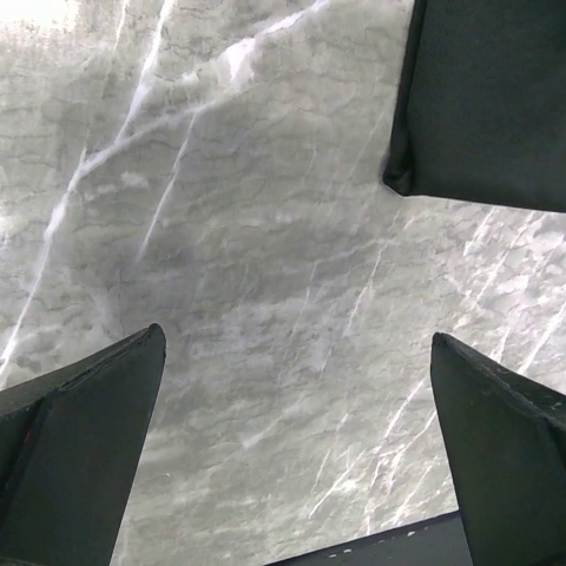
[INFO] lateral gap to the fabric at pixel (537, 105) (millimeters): right: 114
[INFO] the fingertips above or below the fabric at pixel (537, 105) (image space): below
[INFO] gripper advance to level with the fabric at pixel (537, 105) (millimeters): 133
